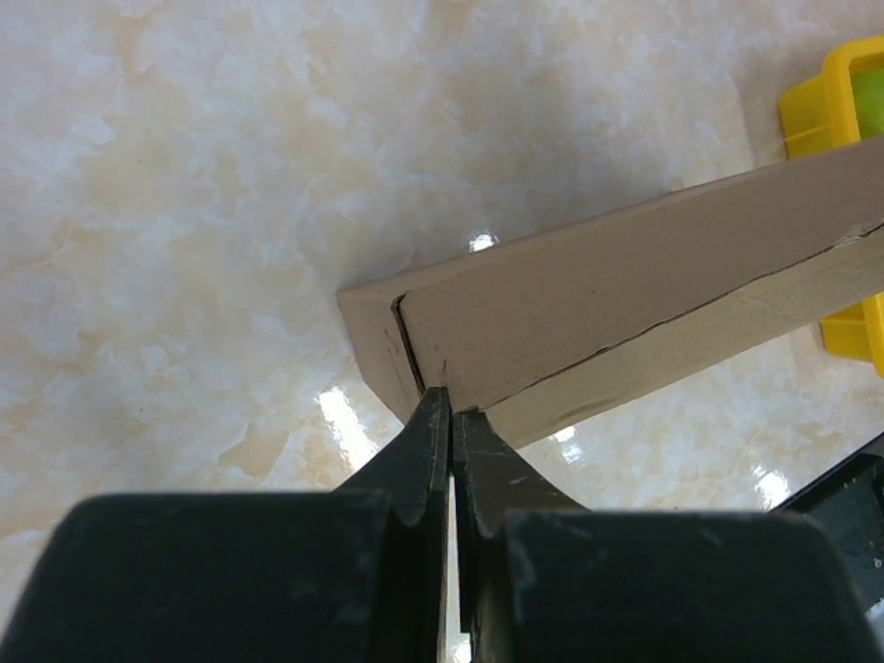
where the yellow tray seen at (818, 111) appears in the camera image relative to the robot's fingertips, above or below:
above
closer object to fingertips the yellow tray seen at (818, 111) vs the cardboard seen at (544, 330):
the cardboard
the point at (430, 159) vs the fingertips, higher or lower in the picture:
higher
